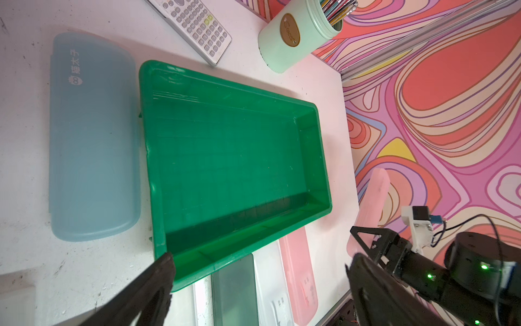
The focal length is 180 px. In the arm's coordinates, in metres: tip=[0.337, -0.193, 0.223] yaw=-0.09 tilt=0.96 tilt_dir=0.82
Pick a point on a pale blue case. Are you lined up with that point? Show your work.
Pale blue case: pixel (95, 205)
Spot straight below the gripper: (160, 229)
Offset right in the picture: about -0.070 m
Offset up in the picture: about 0.029 m
Picture right, in the arm's axes = (cos(yaw), sin(yaw)) = (cos(-0.09), sin(-0.09)) = (0.996, -0.090)
Picture up, in the arm's axes = (-sin(yaw), cos(yaw)) = (0.090, 0.996)
Move = offset right * picture right + offset up * picture up = -0.070 * (0.996, -0.090) + 0.029 * (0.090, 0.996) = (-0.067, 0.035) m
New position = tip + move = (0.337, -0.193) + (-0.067, 0.035) = (0.270, -0.158) m
Distance to move = sqrt((-0.067)^2 + 0.035^2) = 0.076 m
Lined up (within 0.02 m)? 0.076 >= 0.02, so no
